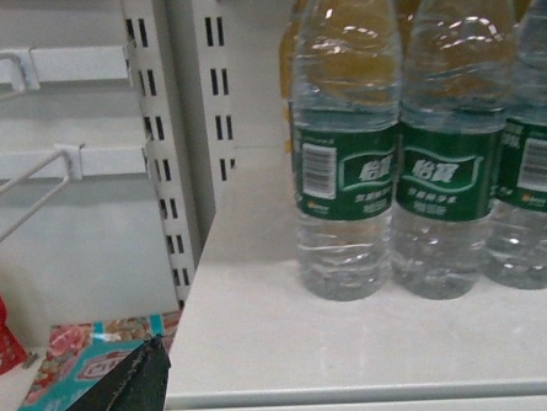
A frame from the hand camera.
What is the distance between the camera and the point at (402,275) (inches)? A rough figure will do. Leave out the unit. 13
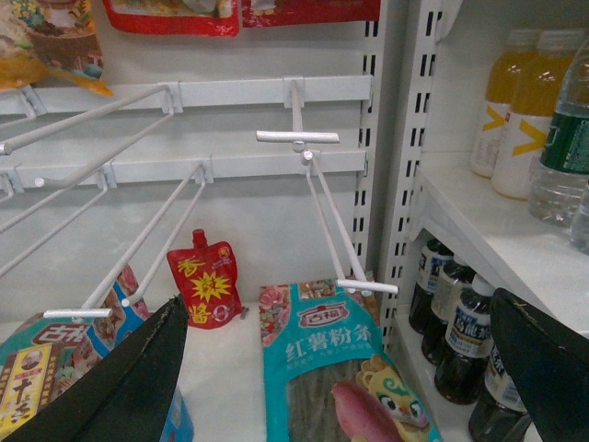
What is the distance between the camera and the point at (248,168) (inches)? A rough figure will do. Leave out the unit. 20
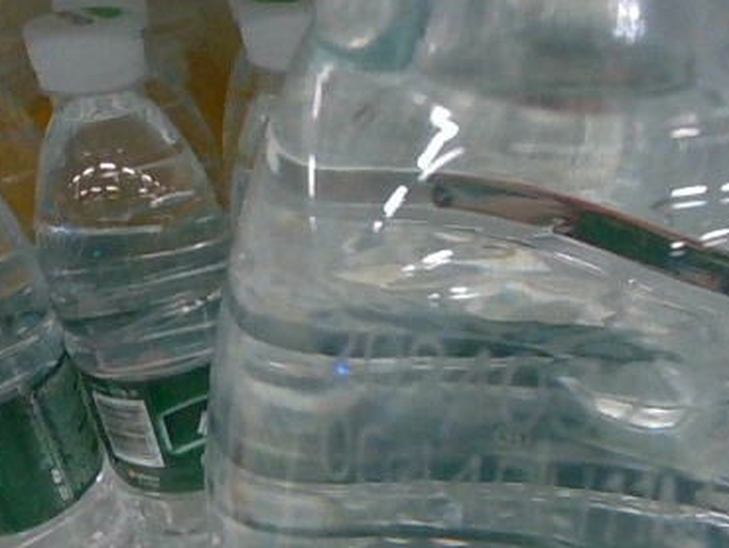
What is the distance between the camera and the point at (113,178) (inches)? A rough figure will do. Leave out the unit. 10
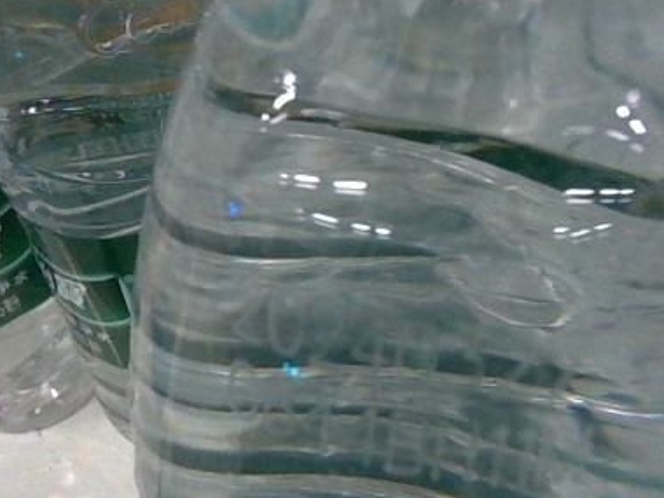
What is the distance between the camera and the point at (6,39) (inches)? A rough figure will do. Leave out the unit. 6
